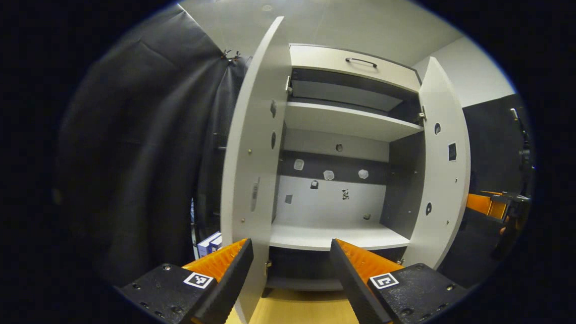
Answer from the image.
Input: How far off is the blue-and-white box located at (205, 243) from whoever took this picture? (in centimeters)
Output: 42.0 centimeters.
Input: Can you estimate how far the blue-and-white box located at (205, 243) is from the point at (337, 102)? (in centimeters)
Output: It's about 83.3 centimeters.
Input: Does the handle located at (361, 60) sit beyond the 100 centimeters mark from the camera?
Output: No.
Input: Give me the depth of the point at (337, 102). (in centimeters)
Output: Maybe 67.1 centimeters.
